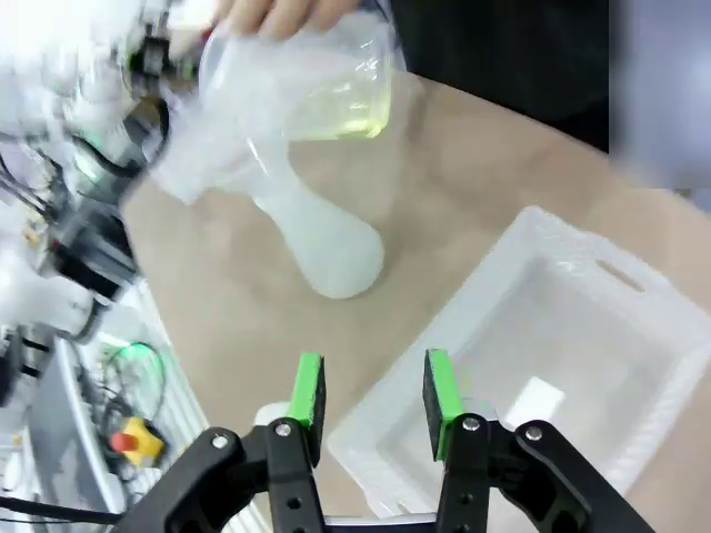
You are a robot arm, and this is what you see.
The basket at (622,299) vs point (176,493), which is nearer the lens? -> Point (176,493).
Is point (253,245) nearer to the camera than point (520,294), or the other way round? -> Point (520,294).
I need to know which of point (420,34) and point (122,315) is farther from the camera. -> Point (122,315).
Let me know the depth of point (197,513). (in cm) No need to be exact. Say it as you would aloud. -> Eight centimetres.
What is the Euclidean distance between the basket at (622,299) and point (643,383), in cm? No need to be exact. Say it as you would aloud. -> Nine centimetres.
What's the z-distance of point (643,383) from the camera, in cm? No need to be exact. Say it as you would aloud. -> Twenty-nine centimetres.
